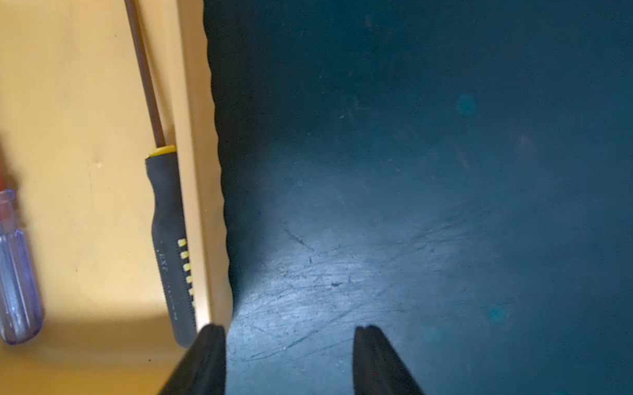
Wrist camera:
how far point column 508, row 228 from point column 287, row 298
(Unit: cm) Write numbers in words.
twelve centimetres
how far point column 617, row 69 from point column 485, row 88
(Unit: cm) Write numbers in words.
six centimetres
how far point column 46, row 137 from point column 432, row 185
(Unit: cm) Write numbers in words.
twenty-two centimetres
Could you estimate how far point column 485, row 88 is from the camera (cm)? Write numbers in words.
nineteen centimetres
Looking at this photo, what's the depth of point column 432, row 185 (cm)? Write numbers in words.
twenty centimetres
